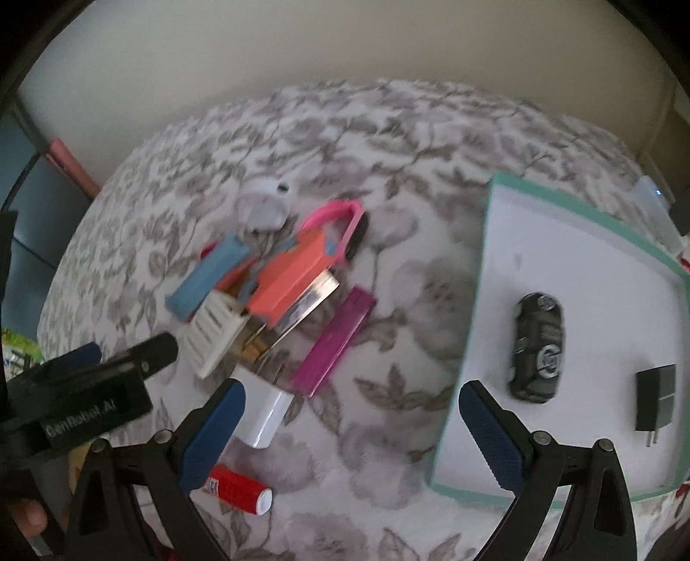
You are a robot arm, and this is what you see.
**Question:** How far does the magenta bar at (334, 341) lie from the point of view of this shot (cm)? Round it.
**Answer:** 17 centimetres.

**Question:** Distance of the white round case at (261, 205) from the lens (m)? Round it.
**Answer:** 0.21 metres.

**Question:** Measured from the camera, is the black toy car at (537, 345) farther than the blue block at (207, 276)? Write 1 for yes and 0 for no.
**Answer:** 0

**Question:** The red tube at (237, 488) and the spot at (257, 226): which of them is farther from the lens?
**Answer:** The spot at (257, 226).

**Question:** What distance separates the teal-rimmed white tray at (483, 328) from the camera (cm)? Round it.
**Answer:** 16 centimetres.

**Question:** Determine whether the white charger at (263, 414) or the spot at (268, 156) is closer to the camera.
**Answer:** The white charger at (263, 414).

